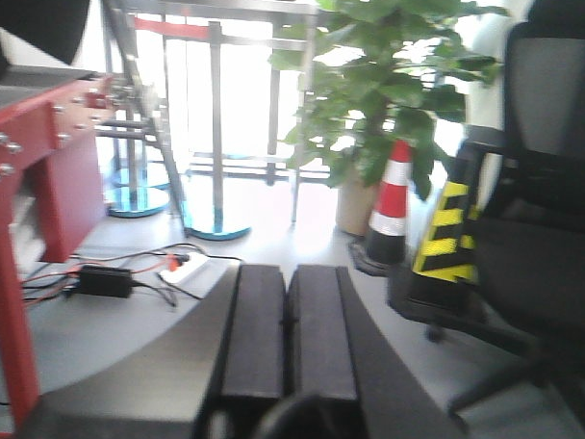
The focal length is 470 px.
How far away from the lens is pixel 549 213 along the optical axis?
1.380 metres

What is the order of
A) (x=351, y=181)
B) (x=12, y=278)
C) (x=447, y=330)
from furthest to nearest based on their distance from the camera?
(x=351, y=181)
(x=447, y=330)
(x=12, y=278)

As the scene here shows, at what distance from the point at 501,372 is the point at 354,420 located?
1321 mm

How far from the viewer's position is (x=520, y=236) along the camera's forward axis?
3.805 ft

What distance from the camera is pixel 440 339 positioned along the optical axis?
1.515 m

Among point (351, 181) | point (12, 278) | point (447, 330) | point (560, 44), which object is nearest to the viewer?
point (12, 278)

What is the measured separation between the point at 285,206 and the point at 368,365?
7.469ft

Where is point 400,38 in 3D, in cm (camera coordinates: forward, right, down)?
(167.7, 38.4, -64.4)

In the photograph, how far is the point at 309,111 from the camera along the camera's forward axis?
6.020ft

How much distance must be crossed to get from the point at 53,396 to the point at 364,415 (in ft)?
0.139

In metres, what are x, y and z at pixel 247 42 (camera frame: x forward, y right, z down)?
(1.864, -0.177, -0.704)

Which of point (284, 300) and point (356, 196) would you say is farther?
point (356, 196)

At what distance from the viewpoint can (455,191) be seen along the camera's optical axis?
149.1 centimetres

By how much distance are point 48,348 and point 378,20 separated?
1.501 meters

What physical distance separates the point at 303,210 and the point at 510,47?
123.0cm

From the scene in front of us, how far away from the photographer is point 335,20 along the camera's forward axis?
176.3 centimetres

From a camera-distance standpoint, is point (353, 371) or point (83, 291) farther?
point (83, 291)

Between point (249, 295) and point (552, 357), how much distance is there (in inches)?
53.75

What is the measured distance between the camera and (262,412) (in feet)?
0.219

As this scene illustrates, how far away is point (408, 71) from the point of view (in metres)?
1.845

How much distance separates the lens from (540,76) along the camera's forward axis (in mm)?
1299

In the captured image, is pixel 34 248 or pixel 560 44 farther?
pixel 560 44

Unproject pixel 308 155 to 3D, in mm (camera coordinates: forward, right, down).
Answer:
(2032, 69, -275)
